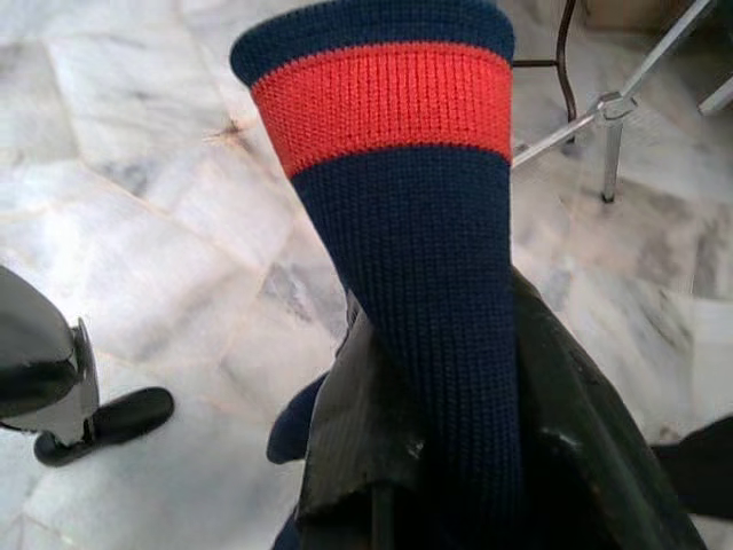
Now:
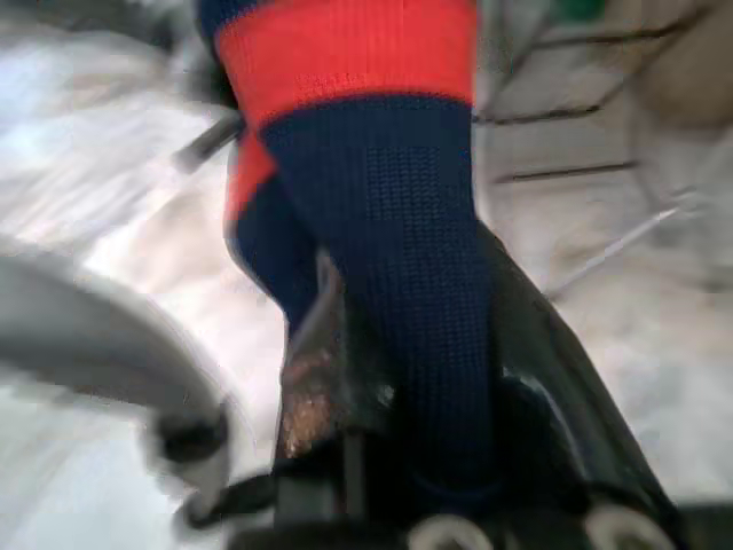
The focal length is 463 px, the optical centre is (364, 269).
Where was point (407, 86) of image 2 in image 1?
moved
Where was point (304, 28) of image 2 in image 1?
moved
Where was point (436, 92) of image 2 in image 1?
moved
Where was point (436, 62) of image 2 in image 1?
moved
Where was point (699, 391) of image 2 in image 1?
[584, 299]
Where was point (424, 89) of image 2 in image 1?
moved
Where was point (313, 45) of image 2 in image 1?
moved
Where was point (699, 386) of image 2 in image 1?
[585, 295]
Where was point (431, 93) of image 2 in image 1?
moved
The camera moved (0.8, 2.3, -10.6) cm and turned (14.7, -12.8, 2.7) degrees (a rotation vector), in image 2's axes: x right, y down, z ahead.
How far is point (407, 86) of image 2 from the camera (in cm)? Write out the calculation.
Match in image 1: it moved, so can't triangulate
Depth: about 6.1 cm
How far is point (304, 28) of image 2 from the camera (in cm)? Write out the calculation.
Match in image 1: it moved, so can't triangulate
Depth: about 6.4 cm
